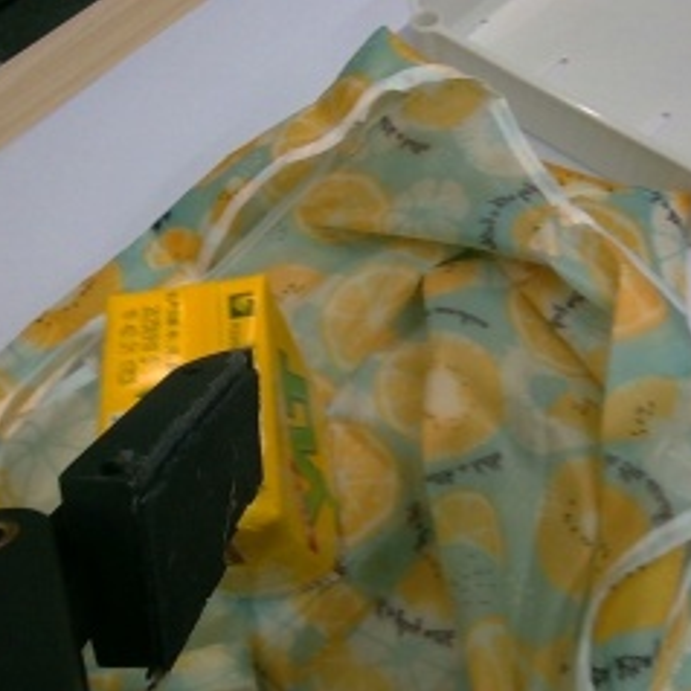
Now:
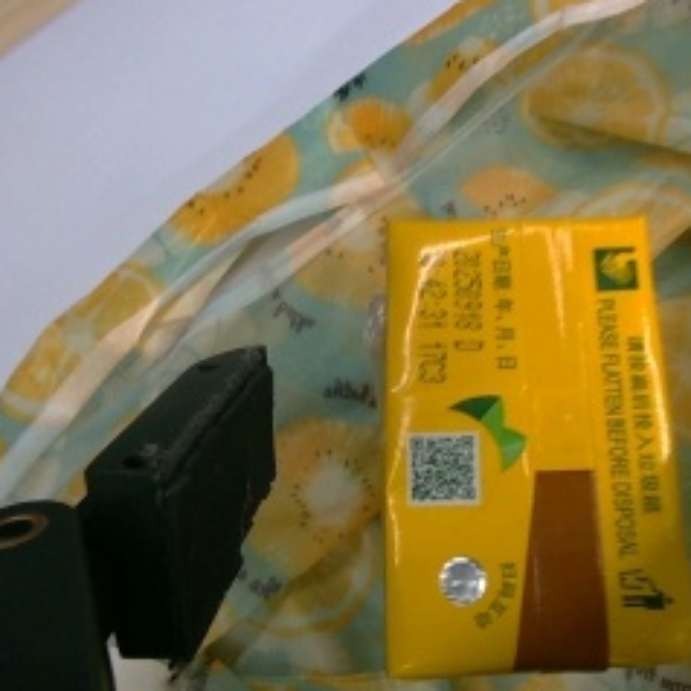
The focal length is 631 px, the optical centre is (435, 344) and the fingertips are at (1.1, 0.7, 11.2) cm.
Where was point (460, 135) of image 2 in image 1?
[246, 244]
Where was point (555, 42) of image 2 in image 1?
[296, 172]
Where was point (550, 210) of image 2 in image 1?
[319, 290]
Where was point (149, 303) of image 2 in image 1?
[4, 397]
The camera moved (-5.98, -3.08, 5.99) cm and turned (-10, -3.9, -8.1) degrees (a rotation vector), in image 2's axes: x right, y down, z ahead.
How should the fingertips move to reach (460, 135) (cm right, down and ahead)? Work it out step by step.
In image 1: (246, 244)
Lens distortion: small
Without the rotation = (246, 244) rotated by (10, 3.9, 8.1) degrees = (308, 106)
Disparity in x = 308 - 460 = -152 px
Pixels from centre = 308 - 435 = -127 px
Depth = (focal length × move right - pixels from centre × move ahead) / disparity = (631 × (-5.98) - (-127) × 5.99) / (-152) = (-3773.38 - (-760.73)) / (-152) = -3012.65 / (-152) = 19.8 cm
Right of the camera = (x - centre x) × depth / focal length = (460 - 435) × 19.8 / 631 = 0.8 cm
Down from the camera = (y - centre y) × depth / focal length = (135 - 344) × 19.8 / 631 = -6.6 cm
Offset = (right, down, depth) - fingertips = (0.8, -6.6, 19.8) - (1.1, 0.7, 11.2) = (-0.3, -7.3, 8.6) cm
Is that point where the fingertips would close? no
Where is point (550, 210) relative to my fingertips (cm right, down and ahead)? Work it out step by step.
In image 1: (319, 290)
Lens distortion: small
Without the rotation = (319, 290) rotated by (10, 3.9, 8.1) degrees = (377, 164)
Disparity in x = 377 - 550 = -173 px
Pixels from centre = 377 - 435 = -58 px
Depth = (focal length × move right - pixels from centre × move ahead) / disparity = (631 × (-5.98) - (-58) × 5.99) / (-173) = (-3773.38 - (-347.42)) / (-173) = -3425.96 / (-173) = 19.8 cm
Right of the camera = (x - centre x) × depth / focal length = (550 - 435) × 19.8 / 631 = 3.6 cm
Down from the camera = (y - centre y) × depth / focal length = (210 - 344) × 19.8 / 631 = -4.2 cm
Offset = (right, down, depth) - fingertips = (3.6, -4.2, 19.8) - (1.1, 0.7, 11.2) = (2.5, -4.9, 8.6) cm
Is that point where the fingertips would close? no
